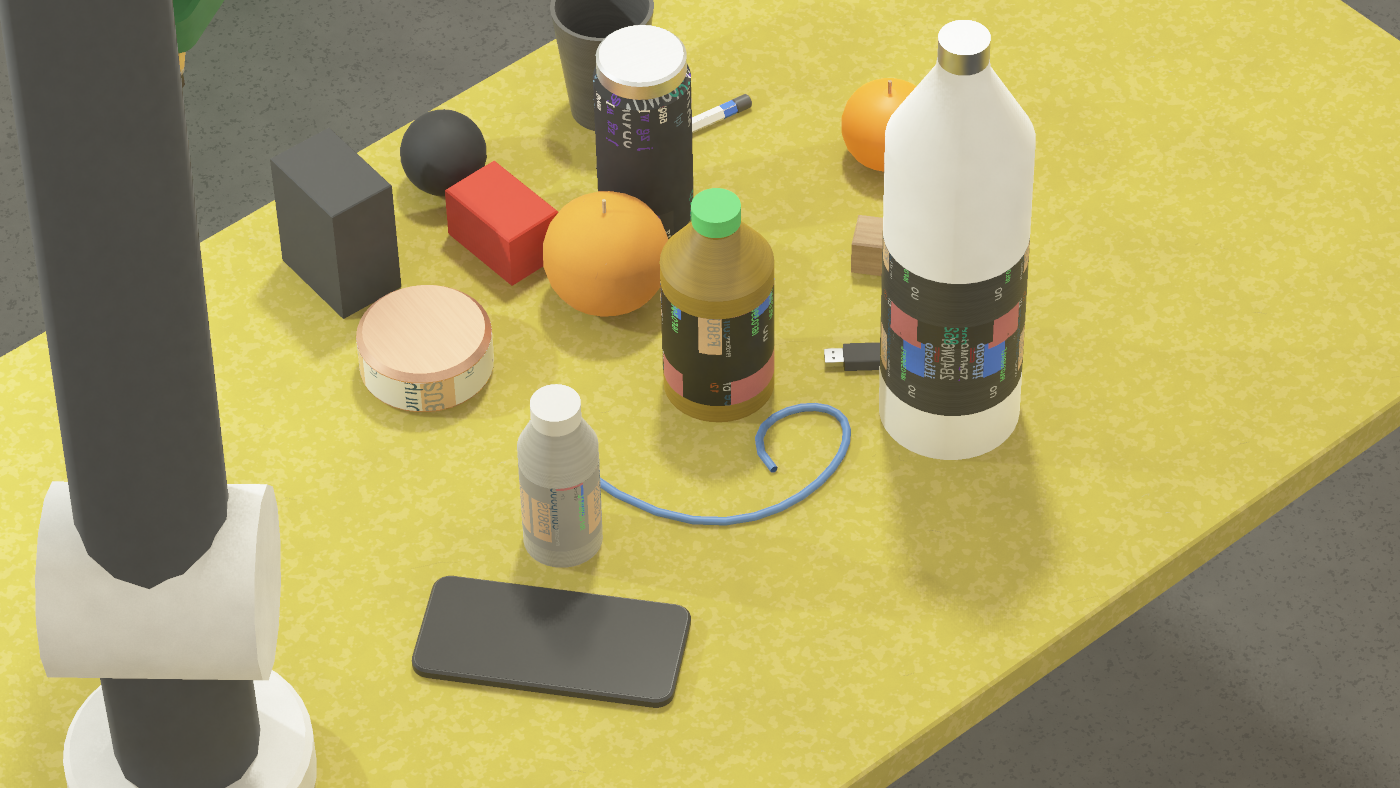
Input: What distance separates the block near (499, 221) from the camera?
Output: 2.70 m.
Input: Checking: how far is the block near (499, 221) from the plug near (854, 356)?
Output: 0.24 m.
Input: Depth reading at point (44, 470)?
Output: 2.62 m.
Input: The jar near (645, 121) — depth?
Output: 2.66 m.
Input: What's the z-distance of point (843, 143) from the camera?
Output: 2.81 m.
